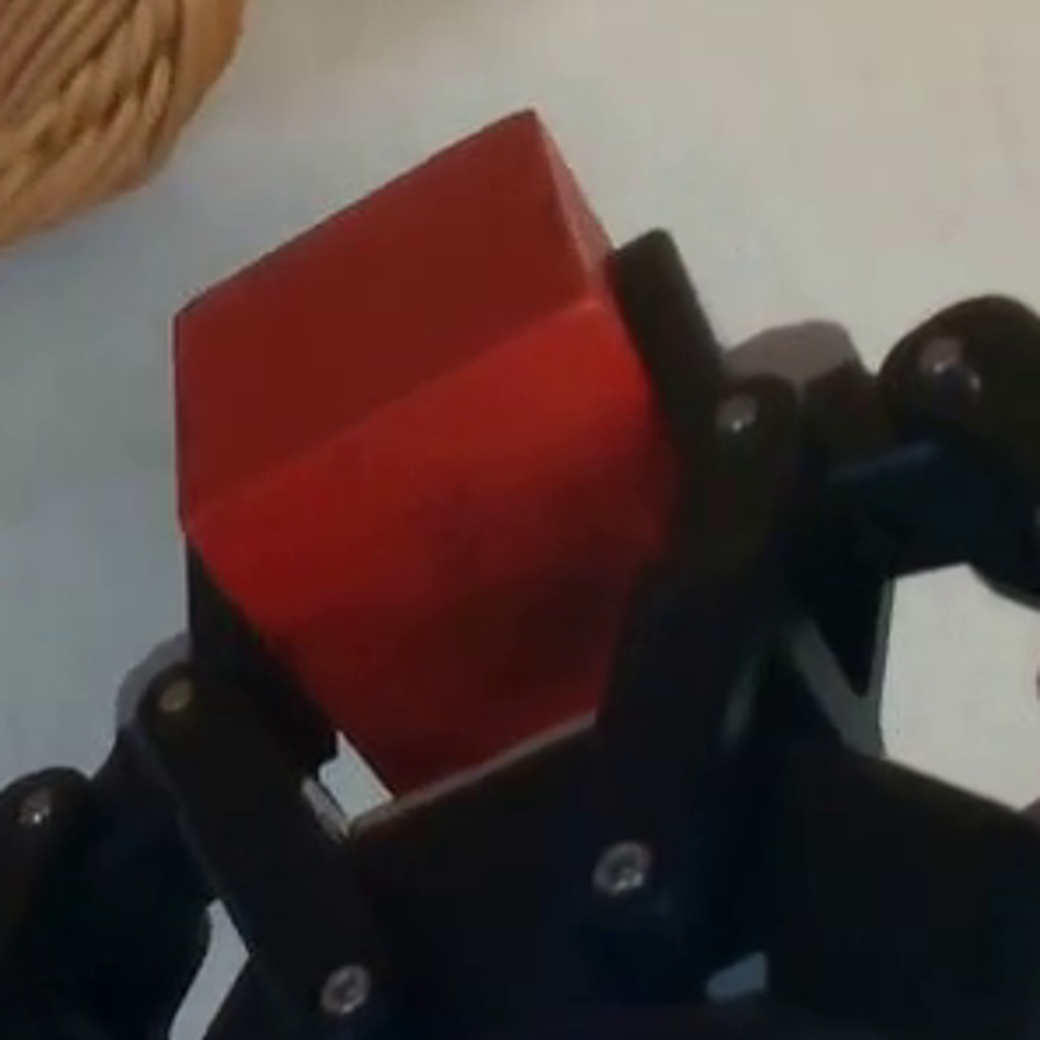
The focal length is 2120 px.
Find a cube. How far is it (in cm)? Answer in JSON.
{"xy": [411, 474], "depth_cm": 18.7}
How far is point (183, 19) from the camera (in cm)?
28.5
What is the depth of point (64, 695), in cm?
42.5
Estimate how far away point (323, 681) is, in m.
0.20
